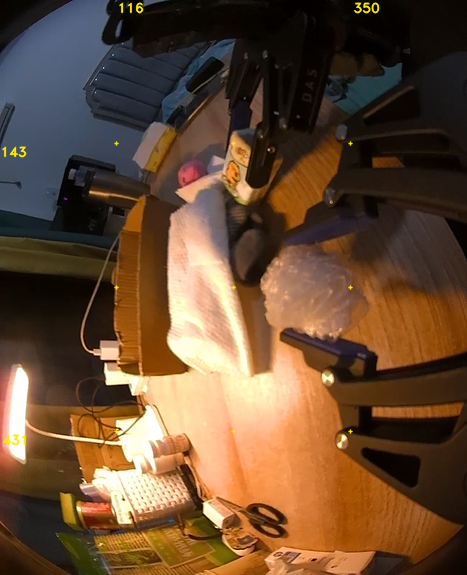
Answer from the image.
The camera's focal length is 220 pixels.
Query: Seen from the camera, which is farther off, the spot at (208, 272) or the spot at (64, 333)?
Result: The spot at (64, 333)
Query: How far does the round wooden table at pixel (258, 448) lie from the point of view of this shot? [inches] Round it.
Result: 7 in
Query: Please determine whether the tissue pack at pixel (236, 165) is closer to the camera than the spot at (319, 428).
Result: No
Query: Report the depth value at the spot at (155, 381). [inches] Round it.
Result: 14 in
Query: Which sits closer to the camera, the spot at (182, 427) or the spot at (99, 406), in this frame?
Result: The spot at (182, 427)
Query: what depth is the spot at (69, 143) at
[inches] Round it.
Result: 49 in
